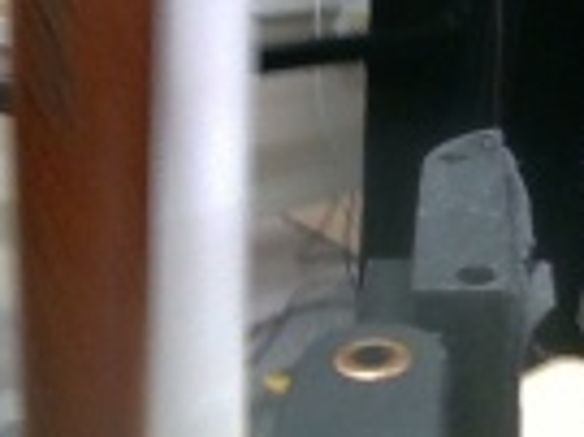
Q: Find the distance between the surface at (516, 2) and the surface at (292, 166).
A: 0.65 meters
Q: Find the distance between the surface at (538, 75) and the surface at (369, 205).
A: 0.35 meters
Q: Find the distance between the surface at (534, 118) and the surface at (503, 110).
A: 0.10 meters
Q: Estimate how far from the lens the surface at (538, 75) is.
A: 1.51 meters
Q: Find which of the surface at (503, 110) and the surface at (292, 166) lies farther from the camera.
A: the surface at (292, 166)
